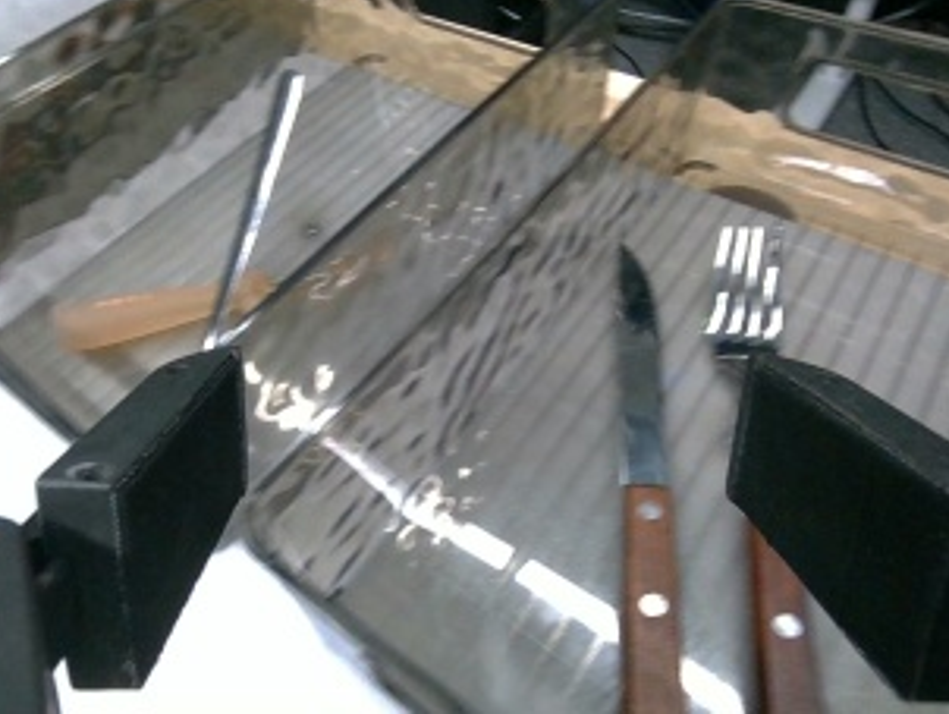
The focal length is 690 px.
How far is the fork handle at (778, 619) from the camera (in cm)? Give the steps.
Real size ≈ 1.3 cm
Edge pixels: (757, 621), (807, 617)
Apparent size = √((807 - 757)² + (621 - 617)²) = 50 px
Distance from the camera = focal length · real size / apparent size = 690 · 1.3 / 50 = 17.9 cm
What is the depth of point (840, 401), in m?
0.081
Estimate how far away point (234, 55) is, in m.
0.331
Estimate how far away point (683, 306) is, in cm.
26.0
